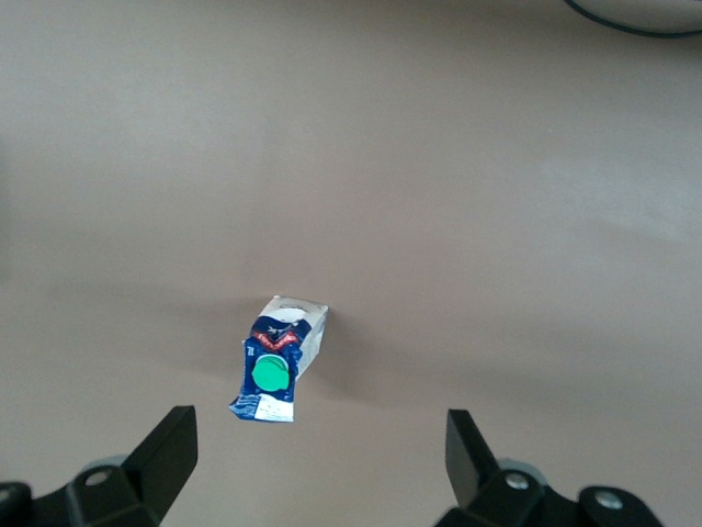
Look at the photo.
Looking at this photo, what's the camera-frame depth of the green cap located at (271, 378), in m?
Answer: 0.397
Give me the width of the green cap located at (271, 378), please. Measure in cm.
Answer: 3.5
